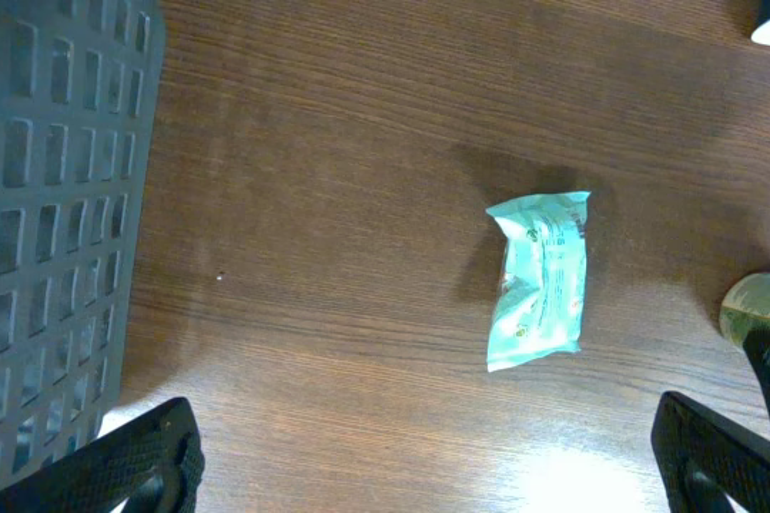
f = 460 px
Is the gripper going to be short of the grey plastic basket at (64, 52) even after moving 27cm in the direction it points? no
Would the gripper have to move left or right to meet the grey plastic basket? left
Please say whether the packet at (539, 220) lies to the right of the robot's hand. yes
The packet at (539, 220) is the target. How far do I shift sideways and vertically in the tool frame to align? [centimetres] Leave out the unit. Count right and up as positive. [7.1, -3.7]
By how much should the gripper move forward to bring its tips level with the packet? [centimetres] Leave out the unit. 20.7
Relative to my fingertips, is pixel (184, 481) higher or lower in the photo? lower
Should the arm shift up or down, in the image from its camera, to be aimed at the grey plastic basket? up
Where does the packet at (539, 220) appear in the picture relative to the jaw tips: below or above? above
